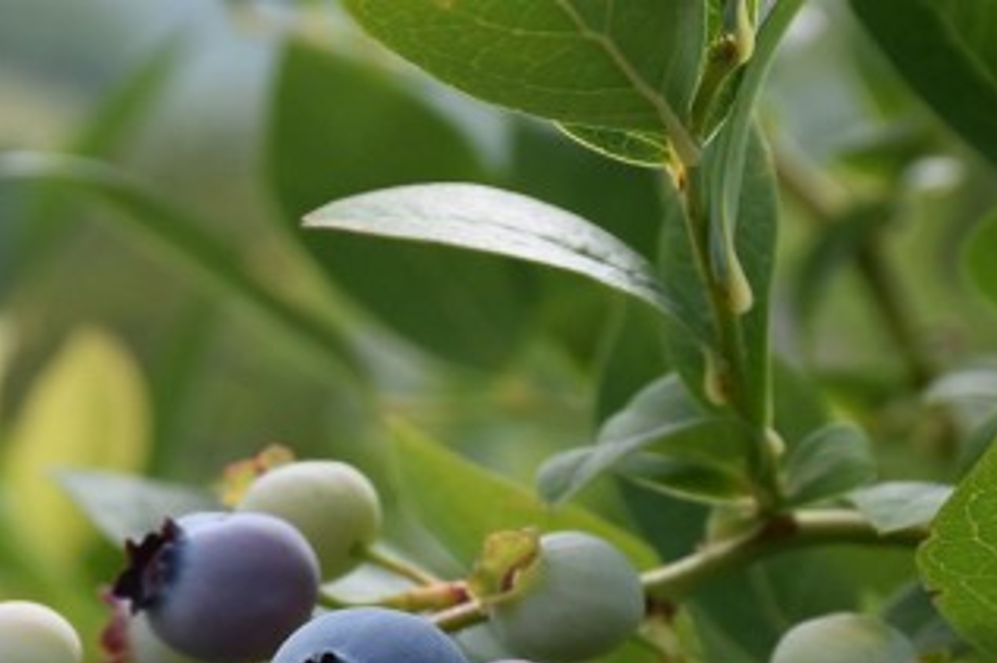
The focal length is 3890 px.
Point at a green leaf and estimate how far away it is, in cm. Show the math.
Position in the image: (504, 234)
Opposite edges: (312, 212), (706, 334)
Apparent size = √((706 − 312)² + (334 − 212)²) = 412 px
True size ≈ 2.9 cm
Distance from the camera = focal length × true size / apparent size = 3890 × 2.9 / 412 = 27.4 cm
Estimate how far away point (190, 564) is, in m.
0.270
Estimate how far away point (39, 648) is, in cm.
27.8
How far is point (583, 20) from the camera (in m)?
0.264
